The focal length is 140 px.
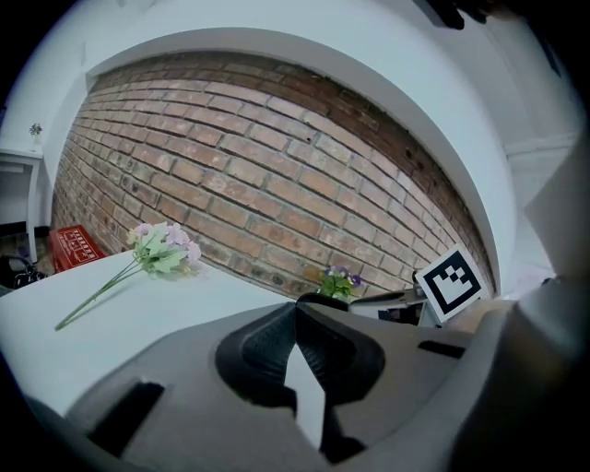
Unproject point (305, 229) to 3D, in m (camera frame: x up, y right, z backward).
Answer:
(0.016, 0.029, -0.380)

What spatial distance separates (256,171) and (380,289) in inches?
21.92

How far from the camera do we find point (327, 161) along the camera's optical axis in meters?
0.367

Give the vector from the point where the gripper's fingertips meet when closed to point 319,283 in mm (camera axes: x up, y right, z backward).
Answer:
(-93, 66, -295)

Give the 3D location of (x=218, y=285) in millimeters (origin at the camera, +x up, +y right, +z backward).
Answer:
(-122, -186, -302)

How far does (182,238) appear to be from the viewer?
0.246m

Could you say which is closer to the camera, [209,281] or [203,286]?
[203,286]

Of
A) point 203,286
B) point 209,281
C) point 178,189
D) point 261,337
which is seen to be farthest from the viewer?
point 178,189

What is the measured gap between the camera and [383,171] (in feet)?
1.279

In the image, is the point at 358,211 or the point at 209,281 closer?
the point at 209,281

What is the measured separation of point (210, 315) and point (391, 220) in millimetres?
554

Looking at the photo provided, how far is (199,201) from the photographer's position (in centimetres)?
33.7

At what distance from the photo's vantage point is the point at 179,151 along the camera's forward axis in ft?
1.015

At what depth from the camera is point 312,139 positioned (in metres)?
0.354

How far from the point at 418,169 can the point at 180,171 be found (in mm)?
822

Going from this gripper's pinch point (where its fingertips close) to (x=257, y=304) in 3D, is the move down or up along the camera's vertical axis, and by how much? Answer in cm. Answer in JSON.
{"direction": "down", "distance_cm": 11.5}

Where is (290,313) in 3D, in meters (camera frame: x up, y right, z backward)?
(-0.060, -0.003, -0.097)

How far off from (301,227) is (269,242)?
98mm

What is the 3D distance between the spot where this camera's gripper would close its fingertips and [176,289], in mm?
268

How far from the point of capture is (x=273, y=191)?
1.177 feet

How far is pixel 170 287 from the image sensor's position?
210mm

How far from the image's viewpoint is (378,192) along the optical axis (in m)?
0.396

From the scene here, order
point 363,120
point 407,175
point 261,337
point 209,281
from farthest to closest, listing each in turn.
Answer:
point 407,175
point 363,120
point 209,281
point 261,337

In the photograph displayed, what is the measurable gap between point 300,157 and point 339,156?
11.9 cm

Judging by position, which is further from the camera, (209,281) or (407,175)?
(407,175)

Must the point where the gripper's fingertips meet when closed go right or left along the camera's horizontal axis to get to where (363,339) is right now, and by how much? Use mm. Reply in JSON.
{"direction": "right", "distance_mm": 25}

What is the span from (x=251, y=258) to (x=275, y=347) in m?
0.314
